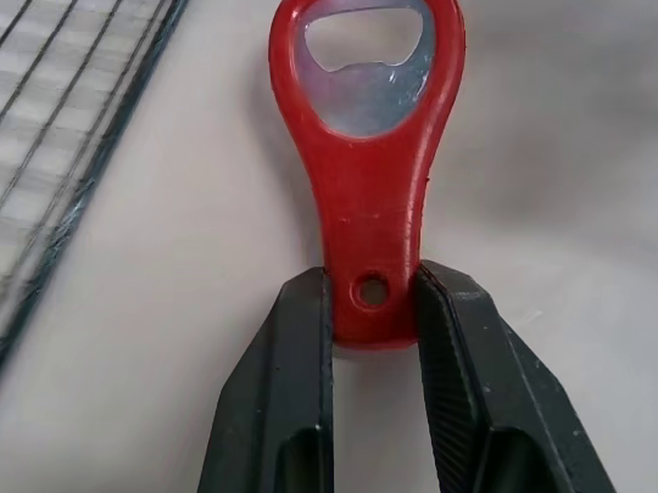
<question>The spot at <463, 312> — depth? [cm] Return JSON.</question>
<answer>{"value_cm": 7.3}</answer>
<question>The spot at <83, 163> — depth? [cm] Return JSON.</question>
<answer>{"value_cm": 11.3}</answer>
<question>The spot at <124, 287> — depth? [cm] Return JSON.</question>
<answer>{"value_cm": 10.1}</answer>
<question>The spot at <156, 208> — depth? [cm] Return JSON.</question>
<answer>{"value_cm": 10.8}</answer>
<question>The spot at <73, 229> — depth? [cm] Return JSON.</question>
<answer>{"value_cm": 10.6}</answer>
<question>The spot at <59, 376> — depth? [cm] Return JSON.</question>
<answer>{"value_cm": 9.3}</answer>
